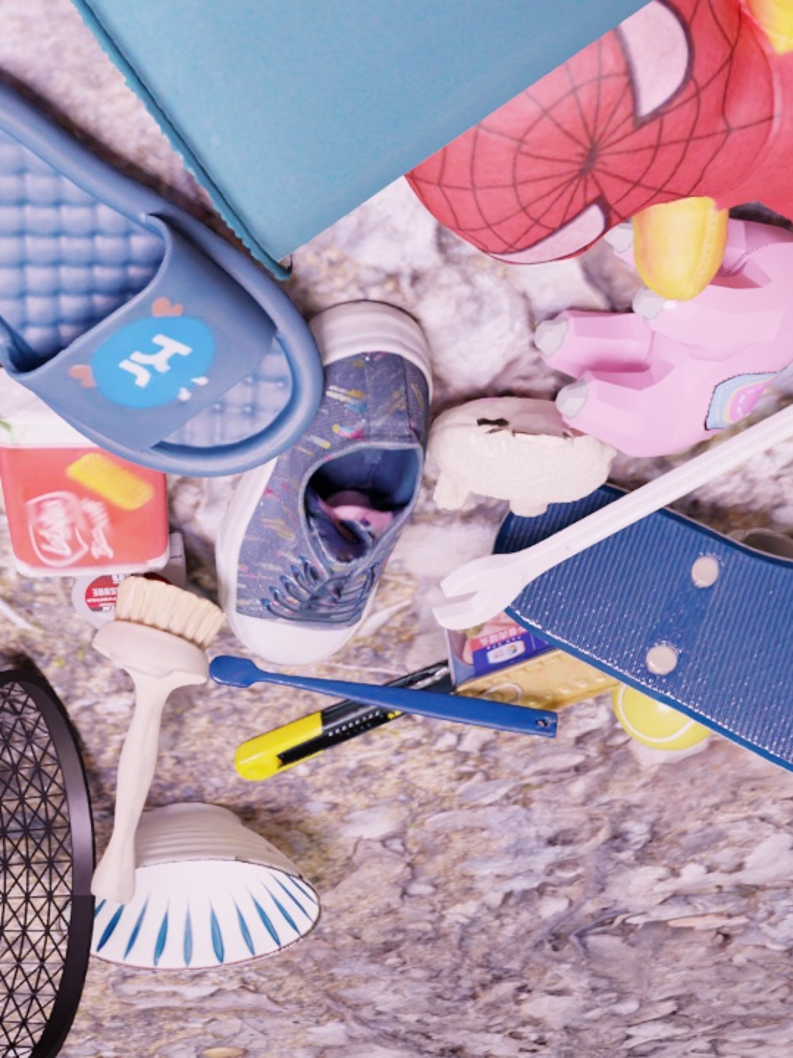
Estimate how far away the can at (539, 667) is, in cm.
74.9
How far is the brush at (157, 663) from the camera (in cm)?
73.6
